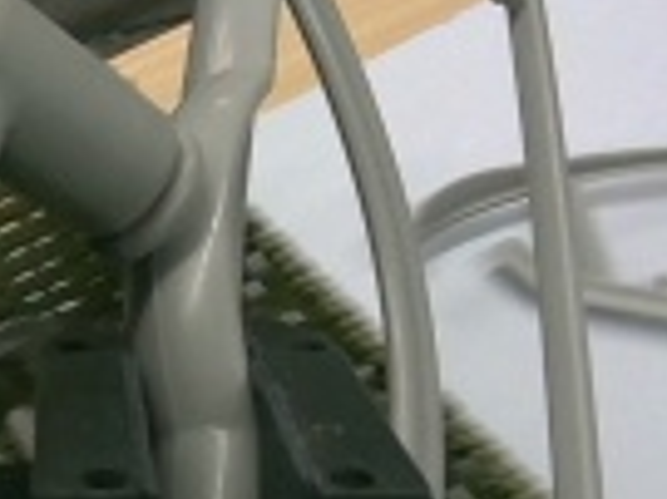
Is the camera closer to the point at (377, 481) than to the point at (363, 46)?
Yes
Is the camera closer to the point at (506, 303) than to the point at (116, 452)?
No
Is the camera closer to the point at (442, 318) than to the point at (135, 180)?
No
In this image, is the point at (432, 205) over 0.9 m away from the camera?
No
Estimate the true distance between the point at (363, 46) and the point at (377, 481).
Around 0.456 m
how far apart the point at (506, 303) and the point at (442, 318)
Around 0.025 m
